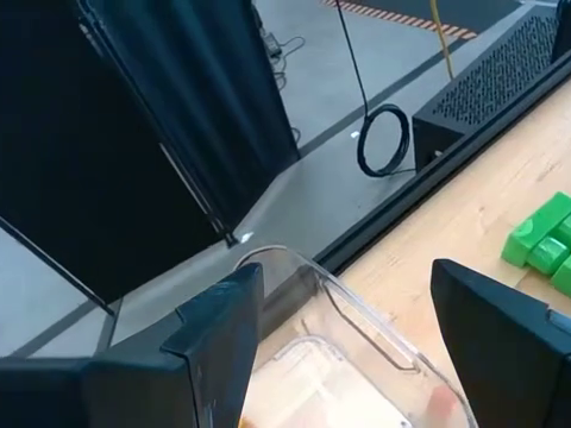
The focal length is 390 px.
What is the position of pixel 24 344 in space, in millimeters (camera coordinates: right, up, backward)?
(-1040, -521, -1588)

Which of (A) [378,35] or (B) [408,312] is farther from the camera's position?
(A) [378,35]

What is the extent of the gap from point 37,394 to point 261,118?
1586 millimetres

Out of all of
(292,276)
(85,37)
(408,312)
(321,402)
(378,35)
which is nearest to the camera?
(321,402)

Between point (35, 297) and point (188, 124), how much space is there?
111.8 centimetres

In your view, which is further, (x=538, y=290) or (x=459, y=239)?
(x=459, y=239)

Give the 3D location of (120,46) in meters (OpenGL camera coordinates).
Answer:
(-0.443, 0.451, -1.069)

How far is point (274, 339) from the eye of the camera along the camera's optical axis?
1.080 ft

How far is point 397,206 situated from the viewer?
363 mm

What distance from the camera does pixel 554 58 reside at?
0.537m

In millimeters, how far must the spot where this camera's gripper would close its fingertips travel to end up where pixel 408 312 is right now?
226

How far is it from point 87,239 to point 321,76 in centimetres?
163.2

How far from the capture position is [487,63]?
3.142ft

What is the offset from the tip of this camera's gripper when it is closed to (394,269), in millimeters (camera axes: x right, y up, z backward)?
(81, -29, -231)

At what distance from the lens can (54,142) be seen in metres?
1.121

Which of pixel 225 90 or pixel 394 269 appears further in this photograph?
pixel 225 90

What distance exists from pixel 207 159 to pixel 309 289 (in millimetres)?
1136

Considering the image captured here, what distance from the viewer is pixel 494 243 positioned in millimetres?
326

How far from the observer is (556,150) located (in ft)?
1.222

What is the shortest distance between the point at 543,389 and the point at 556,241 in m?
0.279

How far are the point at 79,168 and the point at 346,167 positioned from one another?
1.027 meters

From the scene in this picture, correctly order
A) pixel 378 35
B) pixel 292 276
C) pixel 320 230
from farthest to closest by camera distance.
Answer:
1. pixel 378 35
2. pixel 320 230
3. pixel 292 276

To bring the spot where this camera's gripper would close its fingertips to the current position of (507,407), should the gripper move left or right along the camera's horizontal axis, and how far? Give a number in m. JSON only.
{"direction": "right", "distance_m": 0.024}

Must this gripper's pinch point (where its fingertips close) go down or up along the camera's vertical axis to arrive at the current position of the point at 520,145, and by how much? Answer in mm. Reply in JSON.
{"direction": "up", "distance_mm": 93}

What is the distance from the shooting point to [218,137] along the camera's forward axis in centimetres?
142.1

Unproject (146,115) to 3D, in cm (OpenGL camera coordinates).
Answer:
(-40.6, 28.9, -116.2)

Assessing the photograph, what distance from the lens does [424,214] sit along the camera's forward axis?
369mm
